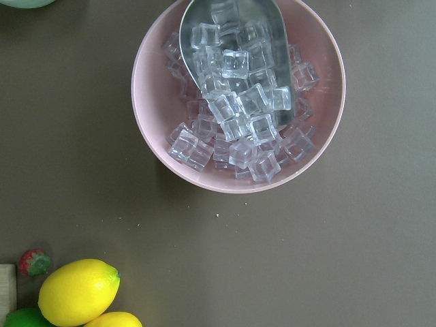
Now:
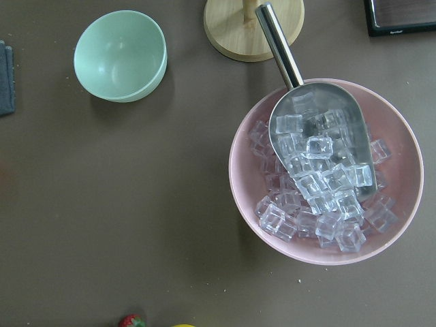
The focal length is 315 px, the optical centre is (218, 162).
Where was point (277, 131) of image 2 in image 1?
[193, 46]
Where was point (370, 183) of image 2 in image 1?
[289, 107]
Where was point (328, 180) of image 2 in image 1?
[243, 102]
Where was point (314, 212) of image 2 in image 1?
[227, 139]
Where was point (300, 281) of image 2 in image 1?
[218, 215]
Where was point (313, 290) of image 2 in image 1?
[230, 225]
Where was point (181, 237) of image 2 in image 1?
[93, 168]
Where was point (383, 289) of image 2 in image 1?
[302, 225]
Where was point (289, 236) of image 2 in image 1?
[203, 166]
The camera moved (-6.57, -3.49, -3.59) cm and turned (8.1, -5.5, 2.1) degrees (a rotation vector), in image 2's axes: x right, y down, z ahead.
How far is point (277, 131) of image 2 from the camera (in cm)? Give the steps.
Same point in image 1: (193, 46)
Lens distortion: small
Without the rotation = (193, 46) rotated by (-8.1, 5.5, -2.1) degrees = (220, 95)
Shift in x = 220 − 277 = -57 px
Pixels from centre = 220 − 218 = 2 px
Depth = (focal length × move right − pixels from centre × move ahead) ÷ shift = (315 × (-6.57) − 2 × (-3.59)) ÷ (-57) = (-2069.55 − (-7.18)) ÷ (-57) = -2062.37 ÷ (-57) = 36.2 cm
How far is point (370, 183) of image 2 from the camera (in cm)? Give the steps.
Same point in image 1: (289, 107)
Lens distortion: small
Without the rotation = (289, 107) rotated by (-8.1, 5.5, -2.1) degrees = (319, 148)
Shift in x = 319 − 370 = -51 px
Pixels from centre = 319 − 218 = 101 px
Depth = (focal length × move right − pixels from centre × move ahead) ÷ shift = (315 × (-6.57) − 101 × (-3.59)) ÷ (-51) = (-2069.55 − (-362.59)) ÷ (-51) = -1706.96 ÷ (-51) = 33.5 cm
